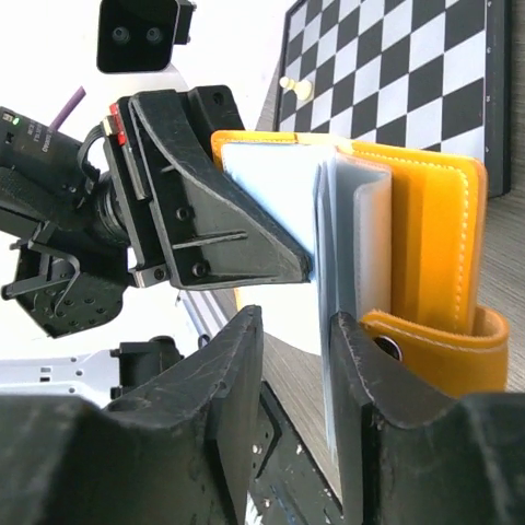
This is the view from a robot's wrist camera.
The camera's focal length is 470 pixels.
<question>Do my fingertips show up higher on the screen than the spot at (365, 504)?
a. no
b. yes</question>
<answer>b</answer>
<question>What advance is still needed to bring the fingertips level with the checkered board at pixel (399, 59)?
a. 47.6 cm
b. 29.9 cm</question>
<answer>b</answer>
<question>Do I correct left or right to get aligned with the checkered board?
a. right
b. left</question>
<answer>a</answer>
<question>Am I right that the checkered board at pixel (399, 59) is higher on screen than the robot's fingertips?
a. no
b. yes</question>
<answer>b</answer>
